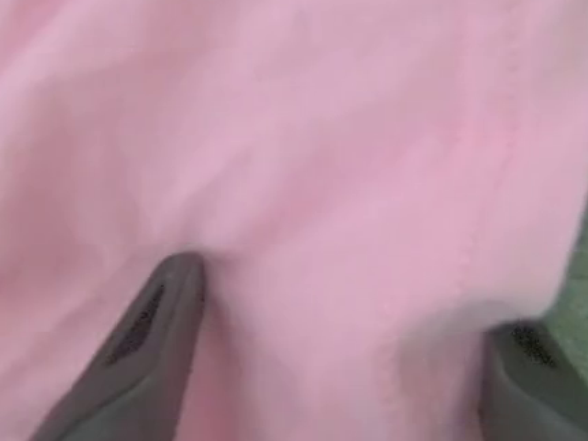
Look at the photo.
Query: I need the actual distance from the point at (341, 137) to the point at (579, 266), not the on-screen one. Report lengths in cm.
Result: ~3.7 cm
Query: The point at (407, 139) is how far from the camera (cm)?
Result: ~9.0 cm
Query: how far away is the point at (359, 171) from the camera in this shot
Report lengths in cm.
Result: ~9.2 cm
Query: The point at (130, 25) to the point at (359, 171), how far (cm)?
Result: ~3.8 cm
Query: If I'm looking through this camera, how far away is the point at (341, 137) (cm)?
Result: ~9.1 cm
